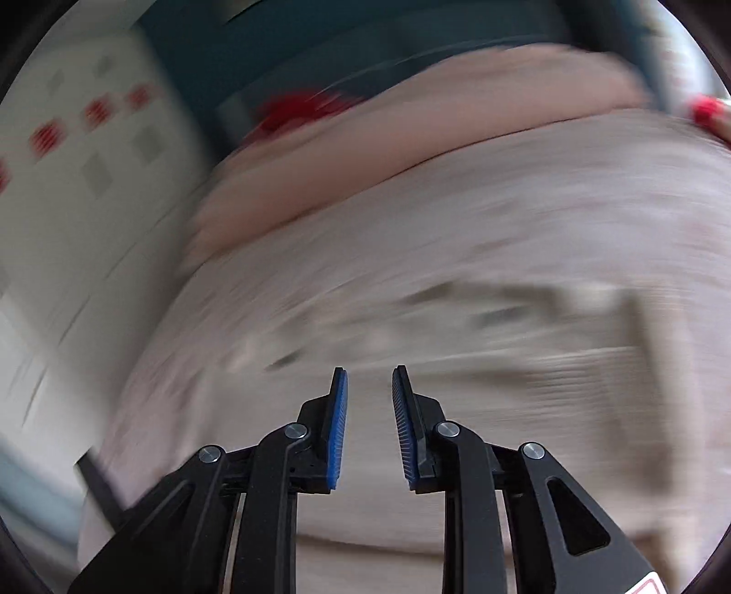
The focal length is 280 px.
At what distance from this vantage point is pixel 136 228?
1.000 metres

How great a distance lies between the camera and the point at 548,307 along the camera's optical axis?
20.8 centimetres

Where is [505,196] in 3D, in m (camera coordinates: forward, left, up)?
(0.346, -0.198, 0.159)

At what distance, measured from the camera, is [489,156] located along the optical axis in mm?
461

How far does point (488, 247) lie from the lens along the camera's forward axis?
0.957 feet

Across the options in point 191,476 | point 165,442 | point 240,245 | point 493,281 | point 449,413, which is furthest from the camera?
point 240,245

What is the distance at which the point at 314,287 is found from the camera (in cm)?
39.1

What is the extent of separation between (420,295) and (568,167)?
354 millimetres

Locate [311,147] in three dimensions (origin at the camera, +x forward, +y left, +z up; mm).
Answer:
(578, 123, 373)

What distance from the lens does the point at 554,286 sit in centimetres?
21.8

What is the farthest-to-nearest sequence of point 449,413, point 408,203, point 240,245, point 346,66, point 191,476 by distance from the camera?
point 346,66 > point 240,245 > point 408,203 > point 449,413 > point 191,476

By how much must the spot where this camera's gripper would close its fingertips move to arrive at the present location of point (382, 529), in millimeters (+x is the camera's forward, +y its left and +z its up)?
(19, -10, -111)

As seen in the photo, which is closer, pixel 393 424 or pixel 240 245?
pixel 393 424

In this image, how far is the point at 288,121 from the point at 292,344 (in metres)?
0.902

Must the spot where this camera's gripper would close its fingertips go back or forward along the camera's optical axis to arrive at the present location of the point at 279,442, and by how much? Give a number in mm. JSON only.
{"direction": "back", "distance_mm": 59}

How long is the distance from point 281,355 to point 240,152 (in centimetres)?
95.3

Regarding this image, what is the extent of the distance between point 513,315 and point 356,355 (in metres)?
0.149

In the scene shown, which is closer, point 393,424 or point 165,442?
point 393,424

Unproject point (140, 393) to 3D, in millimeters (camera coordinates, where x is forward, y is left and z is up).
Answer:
(418, 447, -169)

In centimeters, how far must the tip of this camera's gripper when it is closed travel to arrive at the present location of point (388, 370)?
11.6

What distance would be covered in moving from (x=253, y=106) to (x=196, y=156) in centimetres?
52.1

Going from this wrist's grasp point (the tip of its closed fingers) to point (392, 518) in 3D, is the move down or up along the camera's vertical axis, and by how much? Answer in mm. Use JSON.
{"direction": "down", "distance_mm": 104}

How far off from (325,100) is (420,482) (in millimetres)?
1099

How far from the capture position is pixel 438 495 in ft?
0.498

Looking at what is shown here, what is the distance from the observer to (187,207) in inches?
51.23

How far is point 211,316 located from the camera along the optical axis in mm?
482

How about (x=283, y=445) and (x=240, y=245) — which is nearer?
(x=283, y=445)
